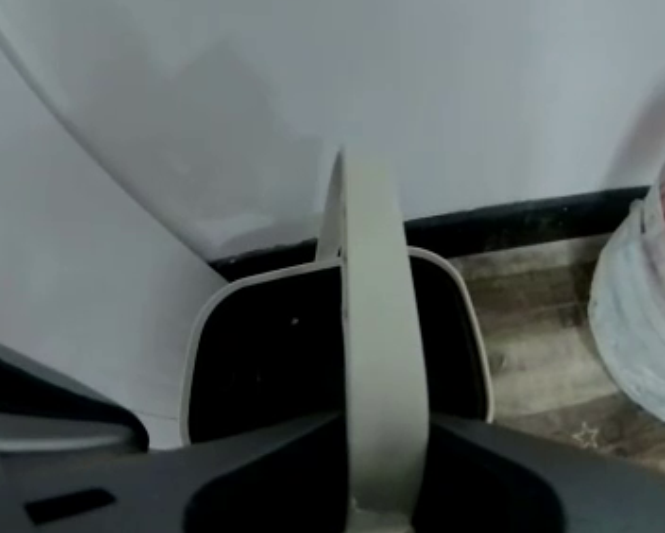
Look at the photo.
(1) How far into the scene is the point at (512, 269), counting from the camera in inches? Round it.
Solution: 15
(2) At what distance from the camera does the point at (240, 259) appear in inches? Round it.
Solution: 18
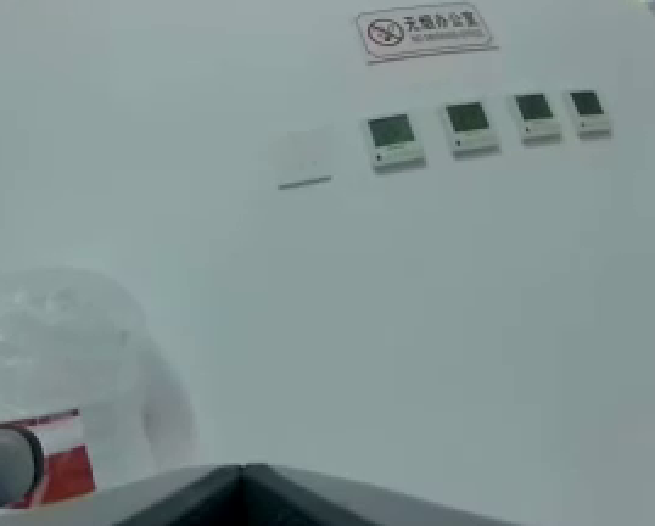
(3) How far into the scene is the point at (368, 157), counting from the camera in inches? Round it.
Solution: 23
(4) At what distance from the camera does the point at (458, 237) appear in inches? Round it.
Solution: 23
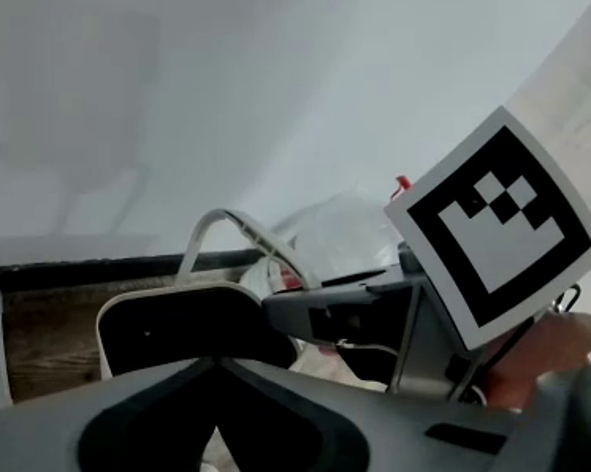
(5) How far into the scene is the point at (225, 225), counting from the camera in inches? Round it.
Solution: 20
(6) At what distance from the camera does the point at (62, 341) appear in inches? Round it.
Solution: 11
